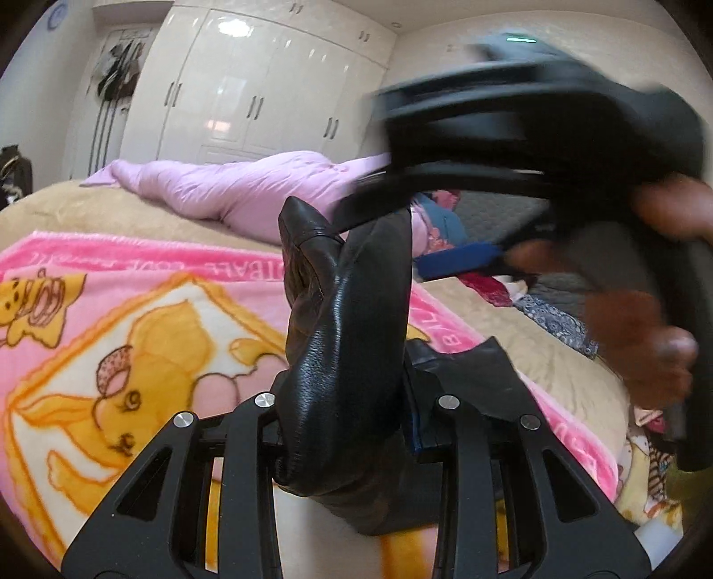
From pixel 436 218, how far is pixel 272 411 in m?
1.050

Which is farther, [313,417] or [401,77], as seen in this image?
[401,77]

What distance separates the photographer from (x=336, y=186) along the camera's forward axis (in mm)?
728

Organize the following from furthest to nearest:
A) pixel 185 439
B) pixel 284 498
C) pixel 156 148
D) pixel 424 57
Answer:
pixel 424 57, pixel 156 148, pixel 284 498, pixel 185 439

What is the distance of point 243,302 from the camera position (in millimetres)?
424

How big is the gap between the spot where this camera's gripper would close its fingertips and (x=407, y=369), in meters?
0.033

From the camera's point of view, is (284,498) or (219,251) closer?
(284,498)

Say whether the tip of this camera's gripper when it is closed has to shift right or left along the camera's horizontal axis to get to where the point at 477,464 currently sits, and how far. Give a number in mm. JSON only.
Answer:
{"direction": "right", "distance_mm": 30}

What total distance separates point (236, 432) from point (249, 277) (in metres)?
0.473

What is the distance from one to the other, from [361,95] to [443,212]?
7.187 ft

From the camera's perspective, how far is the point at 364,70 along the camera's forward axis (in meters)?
2.275

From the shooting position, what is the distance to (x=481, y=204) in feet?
4.427

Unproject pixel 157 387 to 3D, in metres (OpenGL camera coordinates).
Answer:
(-0.208, -0.109, -0.218)

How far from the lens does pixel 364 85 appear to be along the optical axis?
237.1 centimetres

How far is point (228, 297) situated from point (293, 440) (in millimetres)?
401

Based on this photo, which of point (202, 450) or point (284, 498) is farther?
point (284, 498)

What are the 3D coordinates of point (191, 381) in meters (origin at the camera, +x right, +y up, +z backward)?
(-0.179, -0.106, -0.248)

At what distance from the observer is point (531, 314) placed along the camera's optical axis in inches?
34.99

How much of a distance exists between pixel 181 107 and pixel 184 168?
5.368 feet

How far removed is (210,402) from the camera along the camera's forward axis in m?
0.233

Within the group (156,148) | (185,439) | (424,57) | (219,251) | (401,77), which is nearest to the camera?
(185,439)

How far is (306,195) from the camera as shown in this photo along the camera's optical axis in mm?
708

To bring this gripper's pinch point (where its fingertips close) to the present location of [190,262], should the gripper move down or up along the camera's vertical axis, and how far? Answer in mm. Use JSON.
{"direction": "up", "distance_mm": 75}

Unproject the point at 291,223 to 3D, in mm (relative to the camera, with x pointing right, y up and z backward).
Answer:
(-39, 37, -160)

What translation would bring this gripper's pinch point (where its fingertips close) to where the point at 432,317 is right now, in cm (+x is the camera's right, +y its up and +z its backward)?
(16.7, -3.9, -45.2)

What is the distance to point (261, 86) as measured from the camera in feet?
6.291

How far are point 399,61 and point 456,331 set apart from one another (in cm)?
299.6
